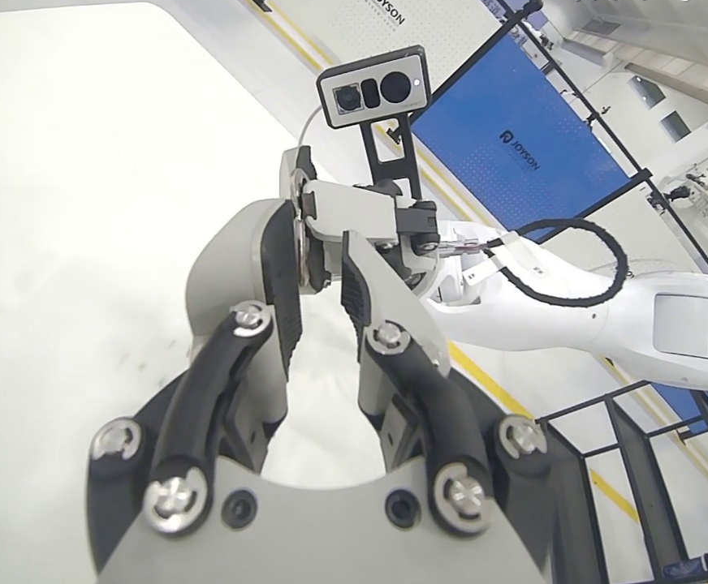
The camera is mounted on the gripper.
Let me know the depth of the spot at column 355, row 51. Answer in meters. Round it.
Maybe 2.69 m.
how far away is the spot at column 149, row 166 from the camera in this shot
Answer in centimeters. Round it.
The camera is 34 cm from the spot at column 149, row 166.
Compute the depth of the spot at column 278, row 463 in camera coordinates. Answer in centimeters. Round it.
Maybe 31 cm.
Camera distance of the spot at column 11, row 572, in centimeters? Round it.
I'd estimate 18 cm.
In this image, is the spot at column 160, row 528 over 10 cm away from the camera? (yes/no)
no
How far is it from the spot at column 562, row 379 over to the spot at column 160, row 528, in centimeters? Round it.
327 cm
